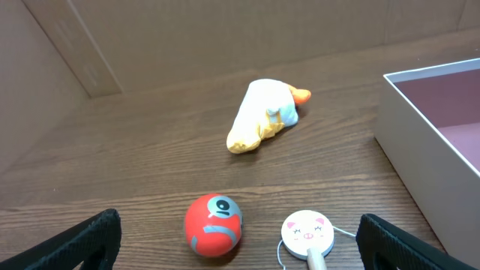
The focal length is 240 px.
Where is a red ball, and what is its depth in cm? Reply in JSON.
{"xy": [214, 217], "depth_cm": 22.1}
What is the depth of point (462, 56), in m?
0.44
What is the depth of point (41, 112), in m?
0.56
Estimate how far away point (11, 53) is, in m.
0.51
